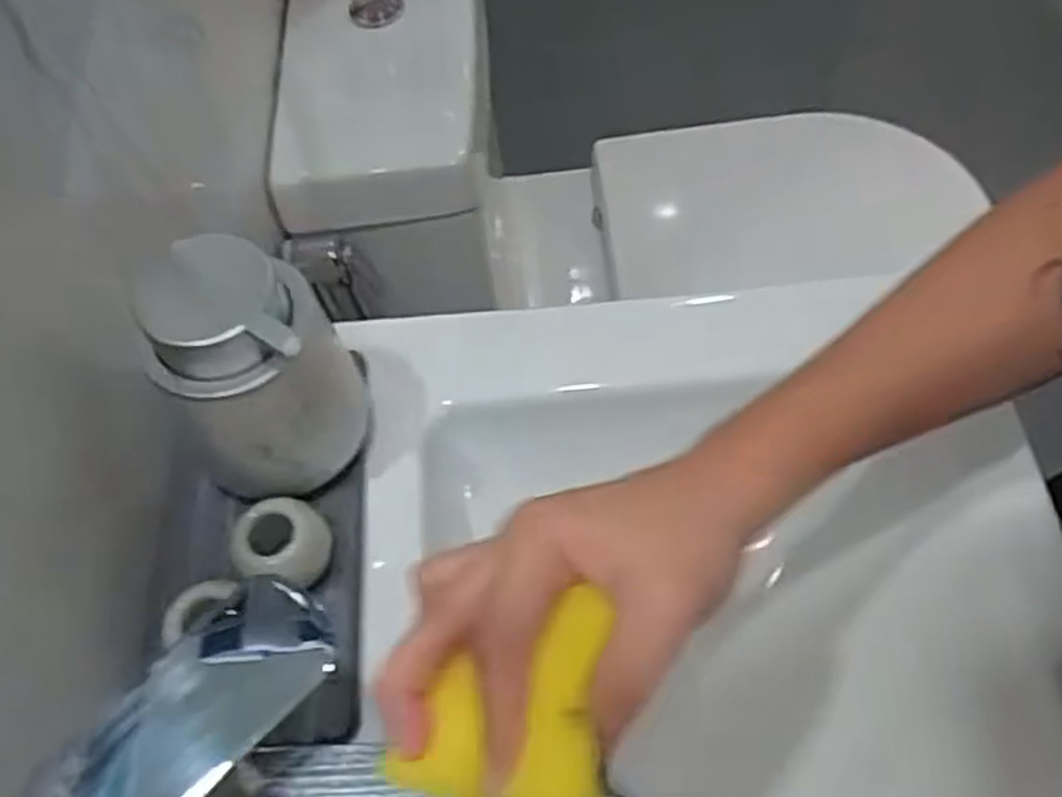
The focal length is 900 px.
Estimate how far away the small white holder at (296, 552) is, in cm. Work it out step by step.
Opposite edges: (229, 542), (332, 542)
True size ≈ 4.8 cm
Size in pixels = 332 − 229 = 103 px
Depth = focal length × true size / size in pixels = 900 × 4.8 / 103 = 41.9 cm
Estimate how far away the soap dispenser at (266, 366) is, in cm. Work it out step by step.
Opposite edges: (175, 240), (327, 484)
True size ≈ 13.4 cm
Size in pixels = √((327 − 175)² + (484 − 240)²) = 287 px
Depth = focal length × true size / size in pixels = 900 × 13.4 / 287 = 42.0 cm
